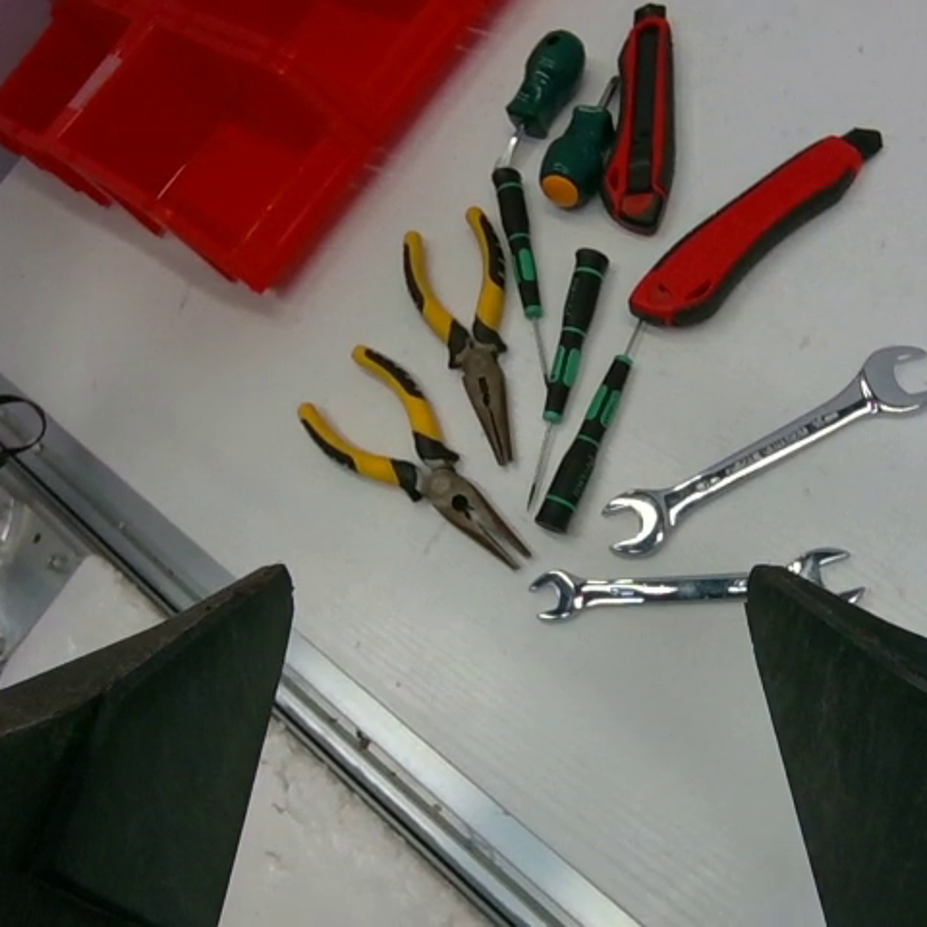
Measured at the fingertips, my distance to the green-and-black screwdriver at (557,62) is 397mm.
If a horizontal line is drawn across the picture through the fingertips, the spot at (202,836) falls below it.
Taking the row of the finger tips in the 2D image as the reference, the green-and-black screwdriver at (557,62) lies above it.
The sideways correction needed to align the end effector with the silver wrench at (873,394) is 167mm to the right.
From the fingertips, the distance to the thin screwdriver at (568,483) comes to 225mm.
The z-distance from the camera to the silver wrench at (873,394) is 354mm.
